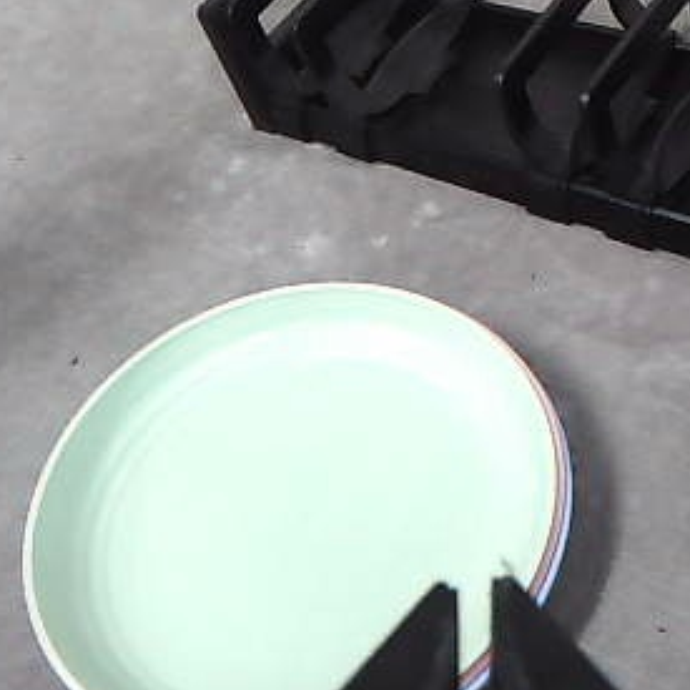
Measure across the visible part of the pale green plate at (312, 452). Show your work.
Real size ≈ 21.0 cm
Edges: (31, 613), (558, 423)
Apparent size = sqrt((558 - 31)^2 + (613 - 423)^2) = 560 px
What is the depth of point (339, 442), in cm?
47.4
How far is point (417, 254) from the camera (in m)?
0.541
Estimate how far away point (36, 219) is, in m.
0.631
